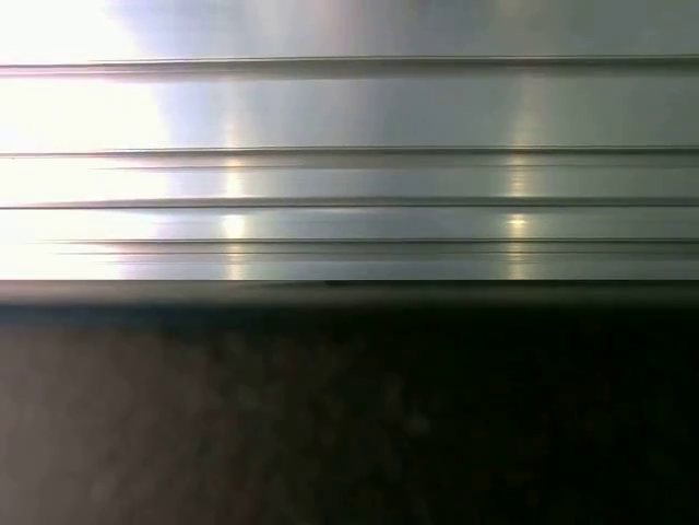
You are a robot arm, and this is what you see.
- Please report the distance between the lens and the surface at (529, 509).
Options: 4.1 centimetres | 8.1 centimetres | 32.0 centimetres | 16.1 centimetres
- 16.1 centimetres
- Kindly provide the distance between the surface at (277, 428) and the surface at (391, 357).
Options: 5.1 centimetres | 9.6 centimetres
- 5.1 centimetres
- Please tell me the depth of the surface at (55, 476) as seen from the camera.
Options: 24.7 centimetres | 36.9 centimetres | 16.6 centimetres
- 16.6 centimetres
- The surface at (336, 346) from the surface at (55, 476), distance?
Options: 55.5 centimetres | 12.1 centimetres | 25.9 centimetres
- 12.1 centimetres
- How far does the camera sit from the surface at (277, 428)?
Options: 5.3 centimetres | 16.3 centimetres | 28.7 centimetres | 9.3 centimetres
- 16.3 centimetres
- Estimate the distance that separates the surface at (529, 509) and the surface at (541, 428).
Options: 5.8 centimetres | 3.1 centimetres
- 3.1 centimetres
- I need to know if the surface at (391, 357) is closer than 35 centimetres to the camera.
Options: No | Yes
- Yes
